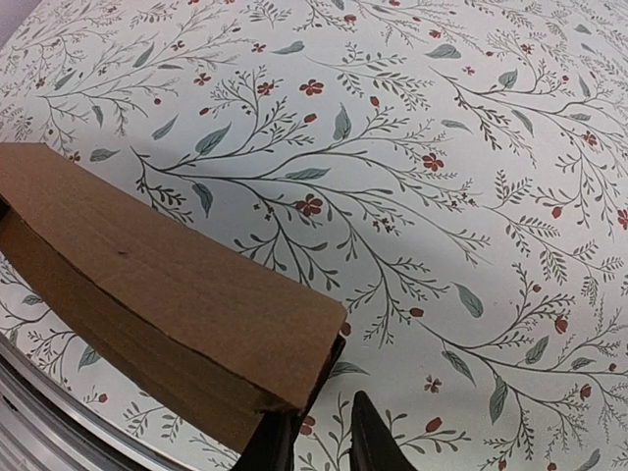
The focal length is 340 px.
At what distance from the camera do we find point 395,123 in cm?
22.4

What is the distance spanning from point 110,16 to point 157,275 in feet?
1.330

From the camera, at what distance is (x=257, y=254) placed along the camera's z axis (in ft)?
0.665

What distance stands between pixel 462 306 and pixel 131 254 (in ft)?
0.583

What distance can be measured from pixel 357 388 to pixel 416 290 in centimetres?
6.7

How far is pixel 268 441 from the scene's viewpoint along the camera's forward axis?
0.067m

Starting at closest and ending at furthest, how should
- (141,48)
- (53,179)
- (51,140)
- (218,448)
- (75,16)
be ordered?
(53,179)
(218,448)
(51,140)
(141,48)
(75,16)

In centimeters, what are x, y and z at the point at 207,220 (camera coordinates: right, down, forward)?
(-7.0, -0.9, 21.1)

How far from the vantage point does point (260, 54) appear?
25.0 centimetres

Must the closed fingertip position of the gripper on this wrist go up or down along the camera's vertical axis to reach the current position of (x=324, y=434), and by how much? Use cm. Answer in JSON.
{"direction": "down", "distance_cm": 6.3}

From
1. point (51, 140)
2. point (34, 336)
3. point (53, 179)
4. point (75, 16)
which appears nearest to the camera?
point (53, 179)

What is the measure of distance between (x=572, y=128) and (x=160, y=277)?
0.312 meters

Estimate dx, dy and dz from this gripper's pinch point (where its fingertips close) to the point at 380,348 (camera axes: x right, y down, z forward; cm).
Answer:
(3.6, 1.4, 9.0)

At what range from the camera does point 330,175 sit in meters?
0.215

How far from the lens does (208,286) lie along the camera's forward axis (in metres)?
0.089

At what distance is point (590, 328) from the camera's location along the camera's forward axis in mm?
174

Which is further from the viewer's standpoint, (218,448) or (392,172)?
(392,172)

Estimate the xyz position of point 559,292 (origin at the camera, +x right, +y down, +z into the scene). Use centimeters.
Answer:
(16.6, 4.0, 18.3)

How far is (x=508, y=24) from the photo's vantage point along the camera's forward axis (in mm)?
255

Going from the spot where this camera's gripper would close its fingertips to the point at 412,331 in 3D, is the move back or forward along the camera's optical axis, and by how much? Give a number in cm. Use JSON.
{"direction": "forward", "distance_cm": 9.1}

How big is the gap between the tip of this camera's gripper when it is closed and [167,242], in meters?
0.069

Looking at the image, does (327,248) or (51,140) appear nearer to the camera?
(327,248)

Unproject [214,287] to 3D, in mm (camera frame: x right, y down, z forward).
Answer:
(-28, 15, 89)

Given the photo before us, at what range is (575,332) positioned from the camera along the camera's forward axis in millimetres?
174

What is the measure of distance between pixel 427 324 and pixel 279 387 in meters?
0.138

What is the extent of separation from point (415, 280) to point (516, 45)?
0.253 m

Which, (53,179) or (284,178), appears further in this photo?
(284,178)
